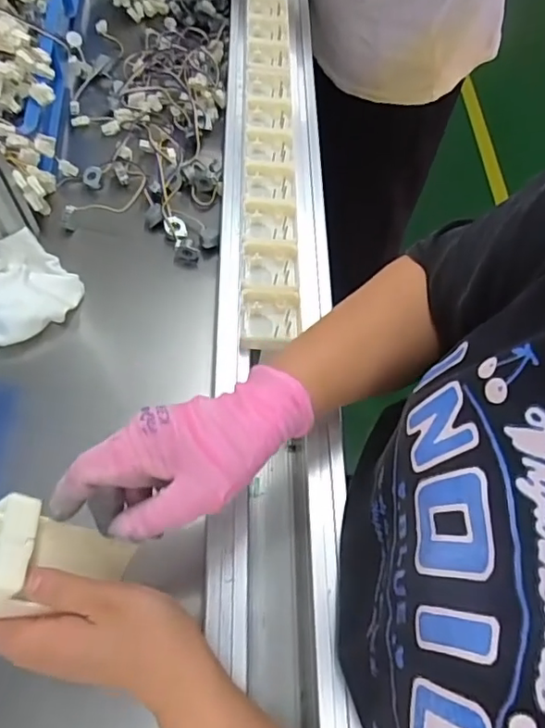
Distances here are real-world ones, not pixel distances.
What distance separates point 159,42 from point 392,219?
565 millimetres

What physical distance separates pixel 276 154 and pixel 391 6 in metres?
0.394

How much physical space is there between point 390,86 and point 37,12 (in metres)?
0.539

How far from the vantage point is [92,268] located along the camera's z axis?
0.703 meters

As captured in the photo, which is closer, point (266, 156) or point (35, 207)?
point (266, 156)

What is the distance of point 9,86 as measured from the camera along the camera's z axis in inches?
25.61

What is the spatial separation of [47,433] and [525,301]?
0.545 metres

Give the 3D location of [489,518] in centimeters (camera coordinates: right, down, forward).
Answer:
(9.6, 6.6, 25.4)

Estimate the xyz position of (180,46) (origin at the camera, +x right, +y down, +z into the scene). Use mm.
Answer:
(-139, -484, 814)

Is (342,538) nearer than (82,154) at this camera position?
Yes

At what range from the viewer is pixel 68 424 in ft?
2.167

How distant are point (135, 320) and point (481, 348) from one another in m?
0.495

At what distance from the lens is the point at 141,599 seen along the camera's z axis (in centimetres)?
32.5

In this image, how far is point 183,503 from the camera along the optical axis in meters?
0.322

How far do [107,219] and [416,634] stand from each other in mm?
608

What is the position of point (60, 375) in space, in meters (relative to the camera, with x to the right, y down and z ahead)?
(-0.250, 0.010, 0.665)

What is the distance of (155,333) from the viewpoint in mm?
699

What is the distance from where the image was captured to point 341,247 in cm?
117.6

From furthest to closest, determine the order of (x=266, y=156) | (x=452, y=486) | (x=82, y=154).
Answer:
(x=82, y=154)
(x=266, y=156)
(x=452, y=486)

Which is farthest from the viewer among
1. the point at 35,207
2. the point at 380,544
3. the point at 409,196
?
the point at 409,196

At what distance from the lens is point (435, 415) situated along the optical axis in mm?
298

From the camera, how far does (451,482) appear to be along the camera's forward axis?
0.276 meters

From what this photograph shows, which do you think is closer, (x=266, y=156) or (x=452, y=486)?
(x=452, y=486)
